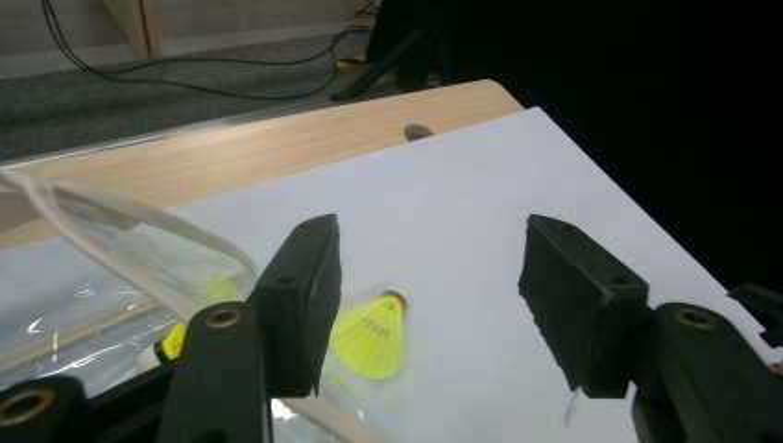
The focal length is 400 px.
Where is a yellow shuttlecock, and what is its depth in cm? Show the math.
Position in the image: (366, 340)
Edge pixels: (364, 376), (369, 302)
Span in pixels = sqrt((369 - 364)^2 + (376 - 302)^2) = 74 px
Actual span ≈ 6.0 cm
Depth = focal length * actual span / span in pixels = 400 * 6.0 / 74 = 32.4 cm
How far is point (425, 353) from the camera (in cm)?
36.0
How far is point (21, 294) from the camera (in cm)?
28.3
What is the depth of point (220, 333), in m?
0.063
